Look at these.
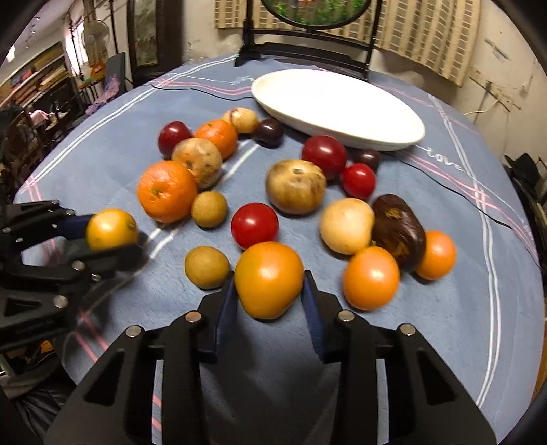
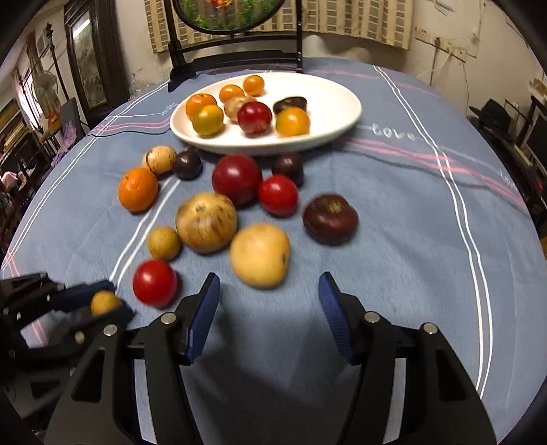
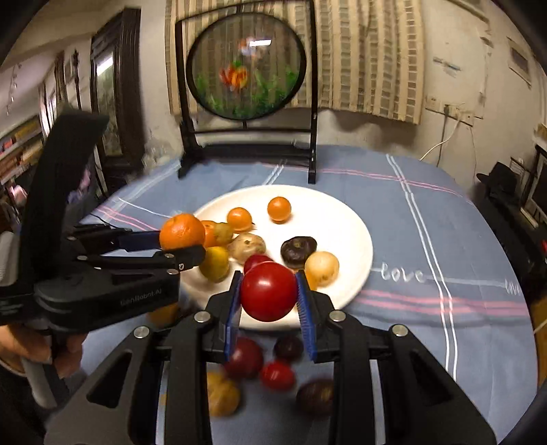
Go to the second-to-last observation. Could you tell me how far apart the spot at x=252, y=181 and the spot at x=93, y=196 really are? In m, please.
approximately 0.228 m
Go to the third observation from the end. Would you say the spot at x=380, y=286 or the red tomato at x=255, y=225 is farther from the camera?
the red tomato at x=255, y=225
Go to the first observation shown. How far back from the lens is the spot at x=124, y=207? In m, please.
approximately 0.159 m
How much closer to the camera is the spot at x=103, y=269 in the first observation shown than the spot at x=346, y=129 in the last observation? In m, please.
0.889 m
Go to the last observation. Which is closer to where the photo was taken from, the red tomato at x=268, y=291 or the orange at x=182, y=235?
the red tomato
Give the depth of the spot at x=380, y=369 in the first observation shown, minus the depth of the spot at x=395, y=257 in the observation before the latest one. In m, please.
-0.042 m
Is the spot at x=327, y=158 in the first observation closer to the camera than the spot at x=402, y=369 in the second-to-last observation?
no
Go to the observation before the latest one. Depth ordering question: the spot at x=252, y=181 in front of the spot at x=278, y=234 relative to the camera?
no
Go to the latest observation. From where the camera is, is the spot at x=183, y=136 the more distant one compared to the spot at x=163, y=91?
no
